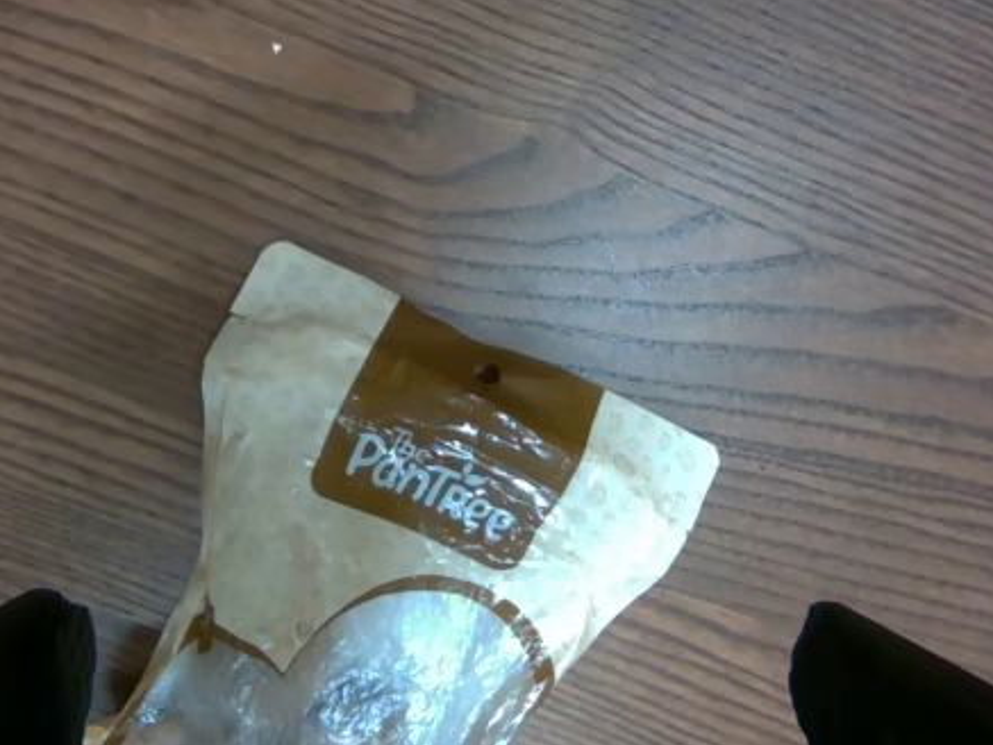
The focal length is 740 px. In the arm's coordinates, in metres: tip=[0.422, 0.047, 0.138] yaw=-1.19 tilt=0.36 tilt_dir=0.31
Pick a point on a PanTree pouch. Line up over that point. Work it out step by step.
PanTree pouch: pixel (451, 498)
Where the gripper would land: (422, 450)
Gap right in the picture: about 0.008 m
Gap up in the picture: about -0.015 m
Picture right, in the arm's axes = (cos(yaw), sin(yaw)) = (cos(-1.19), sin(-1.19)) = (0.372, -0.928)
Picture up, in the arm's axes = (-sin(yaw), cos(yaw)) = (0.928, 0.372)
Move = gap right * picture right + gap up * picture up = 0.008 * (0.372, -0.928) + (-0.015) * (0.928, 0.372) = (-0.011, -0.013) m
Goal = tip + move = (0.422, 0.047) + (-0.011, -0.013) = (0.411, 0.034) m
Distance to move = sqrt((-0.011)^2 + (-0.013)^2) = 0.017 m
Lined up to begin with (within 0.02 m)? 0.017 < 0.02, so yes
